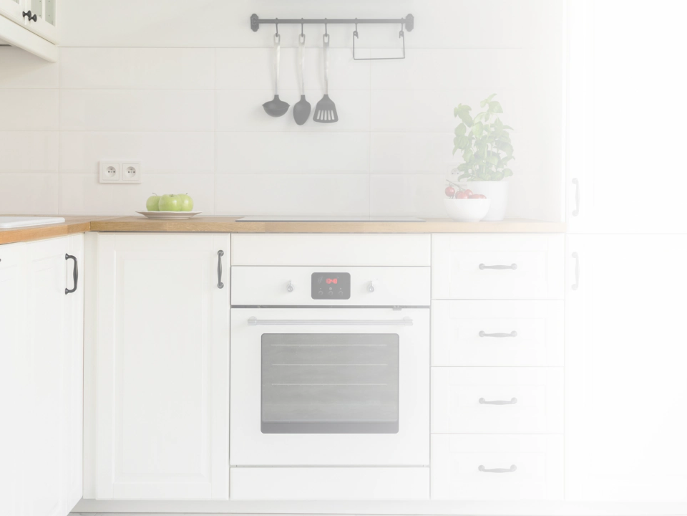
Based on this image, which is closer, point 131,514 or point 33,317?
point 33,317

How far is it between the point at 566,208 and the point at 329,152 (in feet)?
2.94

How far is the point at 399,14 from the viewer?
2.65 metres

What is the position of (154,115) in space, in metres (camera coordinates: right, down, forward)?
(-0.66, -0.50, 2.67)

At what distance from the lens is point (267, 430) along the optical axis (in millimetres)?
2098

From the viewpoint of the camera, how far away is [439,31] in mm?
2656

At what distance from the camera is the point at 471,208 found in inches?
87.2

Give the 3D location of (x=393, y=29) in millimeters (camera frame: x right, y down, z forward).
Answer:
(172, -791, 2655)

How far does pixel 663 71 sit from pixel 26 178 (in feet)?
6.83

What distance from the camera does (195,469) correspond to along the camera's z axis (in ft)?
6.91

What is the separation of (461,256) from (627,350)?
1.70 ft

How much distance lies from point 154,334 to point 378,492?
760 millimetres

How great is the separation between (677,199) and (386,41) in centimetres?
112

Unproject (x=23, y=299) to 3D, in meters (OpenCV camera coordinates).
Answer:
(-0.70, 0.09, 1.65)

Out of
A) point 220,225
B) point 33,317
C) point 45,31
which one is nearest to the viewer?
point 33,317

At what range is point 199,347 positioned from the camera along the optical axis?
2.08 m

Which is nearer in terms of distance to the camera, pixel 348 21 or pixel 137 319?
pixel 137 319

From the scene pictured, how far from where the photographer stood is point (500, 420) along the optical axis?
2123 mm

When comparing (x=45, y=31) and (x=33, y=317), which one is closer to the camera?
(x=33, y=317)

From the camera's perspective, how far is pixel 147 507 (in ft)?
7.29

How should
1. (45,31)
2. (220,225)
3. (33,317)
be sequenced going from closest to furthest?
1. (33,317)
2. (220,225)
3. (45,31)

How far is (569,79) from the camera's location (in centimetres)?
212

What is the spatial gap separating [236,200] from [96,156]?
1.69 ft
